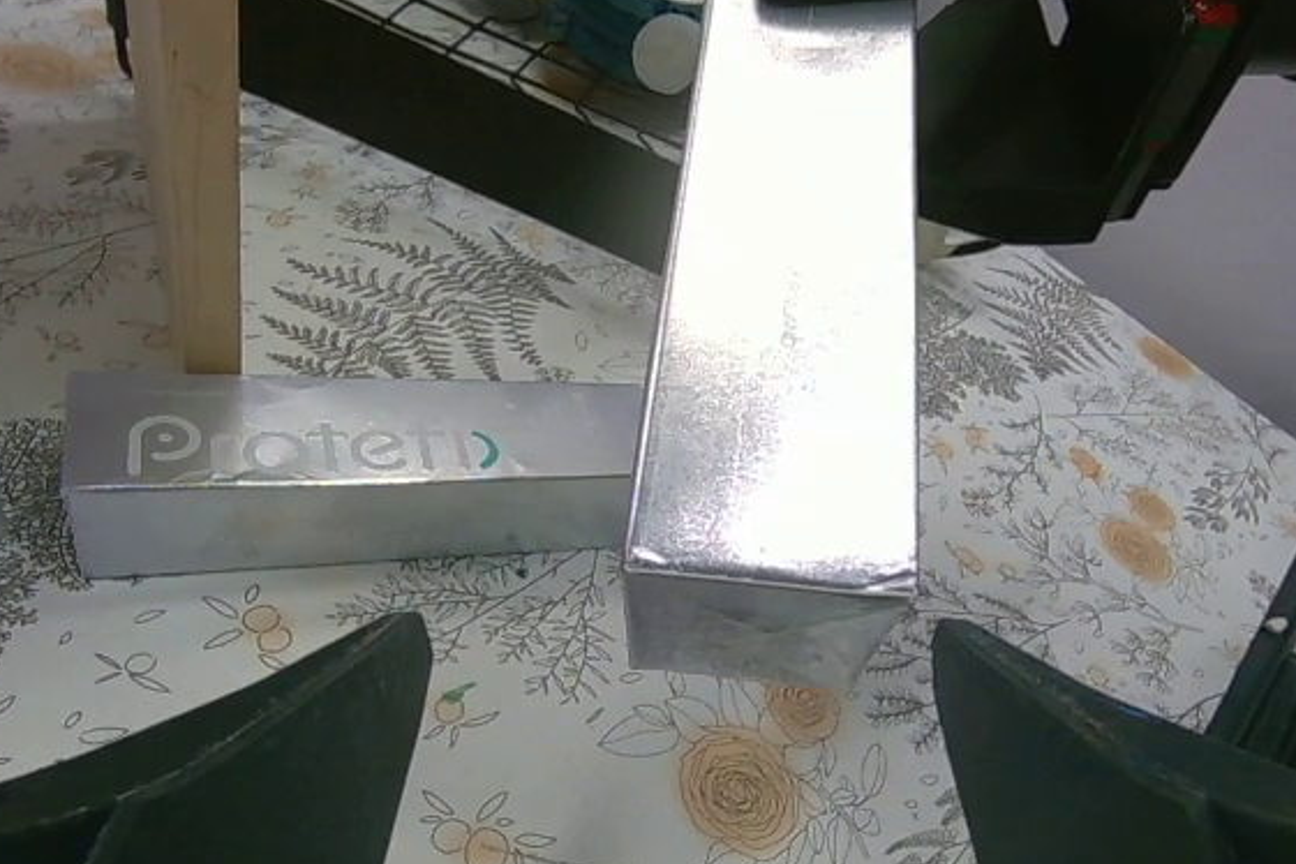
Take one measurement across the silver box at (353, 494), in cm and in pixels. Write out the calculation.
Actual size ≈ 5.4 cm
Opposite edges: (353, 380), (353, 560)
Apparent size = 560 − 380 = 180 px
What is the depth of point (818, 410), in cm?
12.3
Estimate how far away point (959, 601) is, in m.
0.36
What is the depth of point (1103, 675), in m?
0.36
